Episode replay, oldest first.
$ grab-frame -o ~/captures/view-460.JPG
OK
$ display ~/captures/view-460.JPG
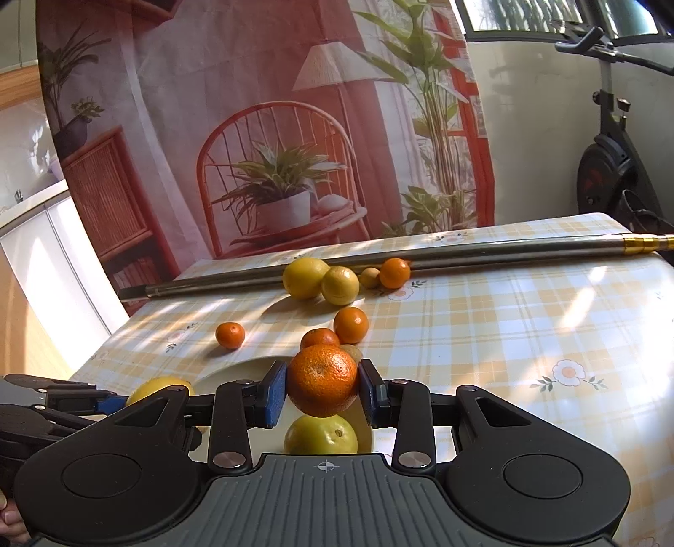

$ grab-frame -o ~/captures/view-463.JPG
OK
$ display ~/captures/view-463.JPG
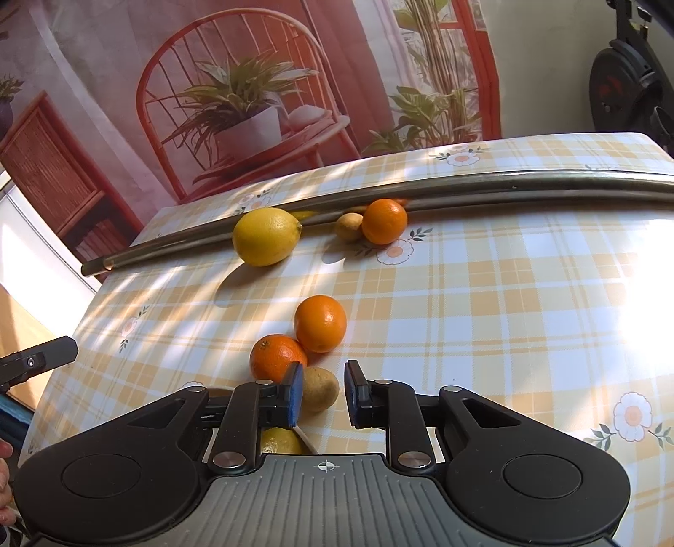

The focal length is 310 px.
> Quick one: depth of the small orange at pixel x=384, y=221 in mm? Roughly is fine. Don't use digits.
Two hundred thirty-nine millimetres.
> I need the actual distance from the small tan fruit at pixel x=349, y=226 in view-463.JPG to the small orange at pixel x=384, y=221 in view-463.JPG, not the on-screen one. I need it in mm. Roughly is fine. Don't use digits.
Thirty-three millimetres.
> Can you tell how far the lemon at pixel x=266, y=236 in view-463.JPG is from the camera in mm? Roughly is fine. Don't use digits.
Two hundred sixty-two millimetres.
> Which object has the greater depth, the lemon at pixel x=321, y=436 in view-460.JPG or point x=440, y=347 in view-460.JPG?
Point x=440, y=347 in view-460.JPG.
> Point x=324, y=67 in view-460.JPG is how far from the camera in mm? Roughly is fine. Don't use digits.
Six hundred twenty-eight millimetres.
